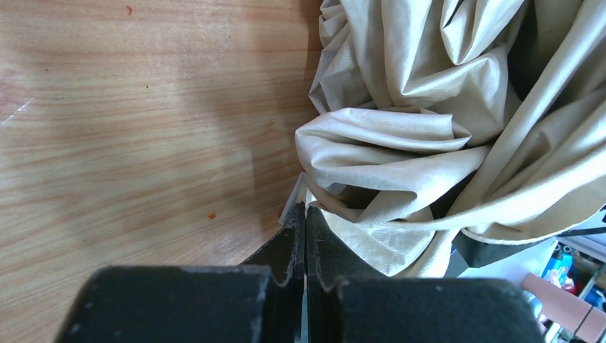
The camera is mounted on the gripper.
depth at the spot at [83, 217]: 10 centimeters
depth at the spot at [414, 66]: 11 centimeters
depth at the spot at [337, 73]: 12 centimeters
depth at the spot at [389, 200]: 12 centimeters
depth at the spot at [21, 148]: 8 centimeters
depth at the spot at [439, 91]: 11 centimeters
